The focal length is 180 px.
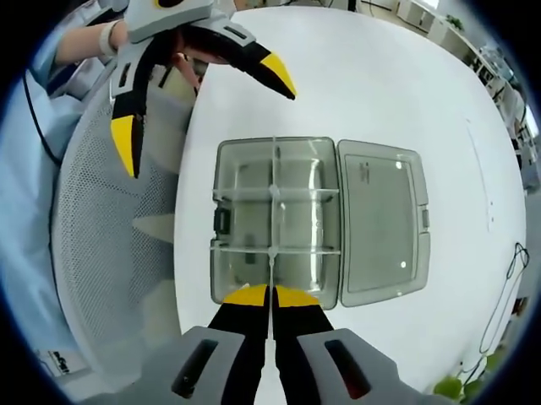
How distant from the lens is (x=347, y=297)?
13.9 cm

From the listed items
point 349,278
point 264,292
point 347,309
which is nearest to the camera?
point 264,292

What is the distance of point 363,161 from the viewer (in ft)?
0.54

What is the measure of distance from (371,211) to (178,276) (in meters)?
0.24

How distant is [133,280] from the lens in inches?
7.58

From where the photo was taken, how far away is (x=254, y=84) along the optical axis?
23.2 cm

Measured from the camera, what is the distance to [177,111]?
22.5 cm

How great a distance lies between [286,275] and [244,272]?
47mm

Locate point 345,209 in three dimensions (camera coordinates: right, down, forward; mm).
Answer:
(70, 3, 159)

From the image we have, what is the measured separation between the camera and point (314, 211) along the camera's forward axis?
7.50 inches

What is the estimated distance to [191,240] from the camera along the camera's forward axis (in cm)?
20.4

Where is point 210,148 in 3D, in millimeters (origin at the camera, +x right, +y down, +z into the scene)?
(-82, -78, 221)

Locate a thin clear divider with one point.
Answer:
(271, 268)

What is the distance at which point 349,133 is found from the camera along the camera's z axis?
0.660 ft

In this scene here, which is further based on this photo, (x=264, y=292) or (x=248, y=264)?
(x=248, y=264)

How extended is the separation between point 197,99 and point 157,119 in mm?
79

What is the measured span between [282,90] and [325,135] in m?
0.09

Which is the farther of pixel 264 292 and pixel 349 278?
pixel 349 278

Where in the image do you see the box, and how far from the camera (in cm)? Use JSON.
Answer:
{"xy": [240, 221], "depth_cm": 19.9}
